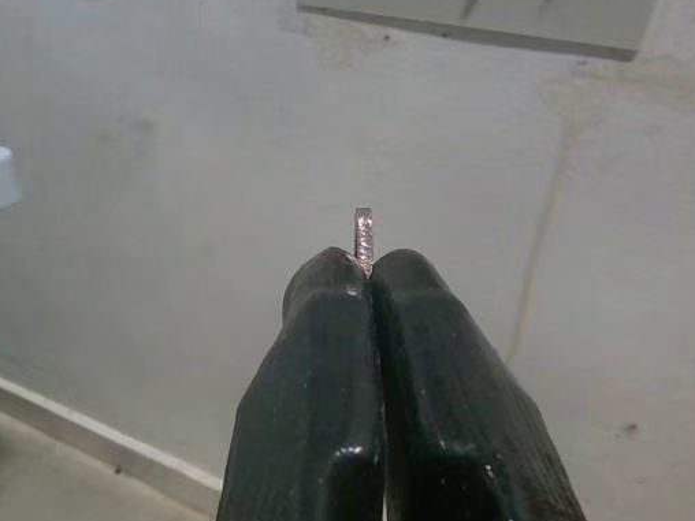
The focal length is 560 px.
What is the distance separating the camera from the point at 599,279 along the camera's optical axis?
551 mm

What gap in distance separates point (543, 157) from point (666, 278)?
0.159m

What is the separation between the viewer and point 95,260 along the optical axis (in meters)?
0.802

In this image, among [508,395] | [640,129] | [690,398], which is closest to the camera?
[508,395]

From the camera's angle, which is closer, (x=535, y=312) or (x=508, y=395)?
(x=508, y=395)

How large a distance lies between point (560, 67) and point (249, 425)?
49.4 cm

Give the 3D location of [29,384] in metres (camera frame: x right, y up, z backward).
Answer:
(-0.588, -0.231, -1.001)

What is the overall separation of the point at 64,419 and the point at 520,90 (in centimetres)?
92.8

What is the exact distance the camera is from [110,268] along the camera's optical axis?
31.43 inches

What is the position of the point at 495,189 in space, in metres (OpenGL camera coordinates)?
(0.144, 0.069, -0.547)

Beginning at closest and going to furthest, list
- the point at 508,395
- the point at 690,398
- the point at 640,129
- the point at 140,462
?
1. the point at 508,395
2. the point at 640,129
3. the point at 690,398
4. the point at 140,462

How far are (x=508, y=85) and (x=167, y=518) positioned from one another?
85.4 centimetres

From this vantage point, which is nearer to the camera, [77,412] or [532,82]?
[532,82]

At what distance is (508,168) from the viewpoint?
534mm

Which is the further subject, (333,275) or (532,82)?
(532,82)

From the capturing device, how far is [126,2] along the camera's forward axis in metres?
0.605

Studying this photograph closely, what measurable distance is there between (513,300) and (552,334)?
0.053 meters

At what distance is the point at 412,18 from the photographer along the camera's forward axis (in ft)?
1.642

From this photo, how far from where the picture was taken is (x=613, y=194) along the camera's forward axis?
512 millimetres

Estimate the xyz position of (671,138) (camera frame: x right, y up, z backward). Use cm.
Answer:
(27.1, 10.2, -47.6)

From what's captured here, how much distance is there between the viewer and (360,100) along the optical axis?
555 mm

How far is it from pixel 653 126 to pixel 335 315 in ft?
1.621

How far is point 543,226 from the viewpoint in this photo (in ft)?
1.795
